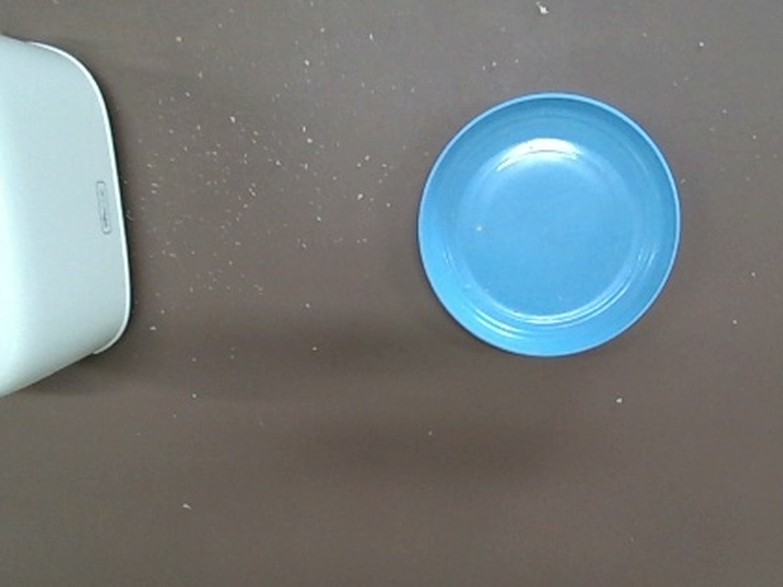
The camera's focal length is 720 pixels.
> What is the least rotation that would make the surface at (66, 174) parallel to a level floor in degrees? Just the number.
90
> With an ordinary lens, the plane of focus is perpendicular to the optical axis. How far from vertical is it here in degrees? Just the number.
79
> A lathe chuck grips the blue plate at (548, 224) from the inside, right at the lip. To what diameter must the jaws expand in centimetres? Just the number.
18
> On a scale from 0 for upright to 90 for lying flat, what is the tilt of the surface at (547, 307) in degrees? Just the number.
86
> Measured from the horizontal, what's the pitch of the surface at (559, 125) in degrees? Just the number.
16
